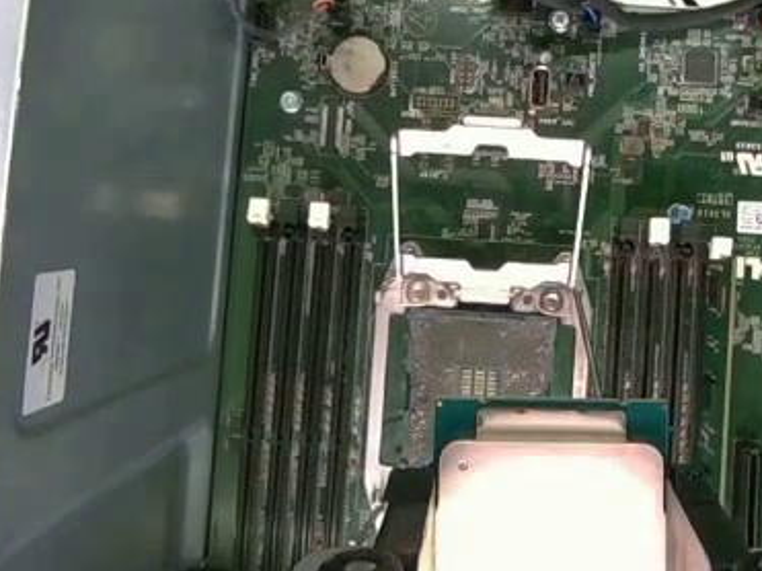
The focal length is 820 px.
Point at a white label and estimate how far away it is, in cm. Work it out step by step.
Location: (52, 288)
Endpoints: (42, 409), (54, 272)
Apparent span = sqrt((54 - 42)^2 + (409 - 272)^2) = 138 px
True span ≈ 3.0 cm
Distance = focal length * true span / apparent span = 820 * 3.0 / 138 = 17.8 cm
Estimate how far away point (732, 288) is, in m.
0.26
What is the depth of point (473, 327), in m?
0.28
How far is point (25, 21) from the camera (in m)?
0.14
